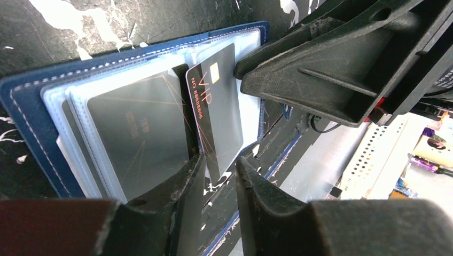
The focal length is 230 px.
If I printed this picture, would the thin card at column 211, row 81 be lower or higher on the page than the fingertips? higher
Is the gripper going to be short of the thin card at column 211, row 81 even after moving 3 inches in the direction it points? no
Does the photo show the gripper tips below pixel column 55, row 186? no
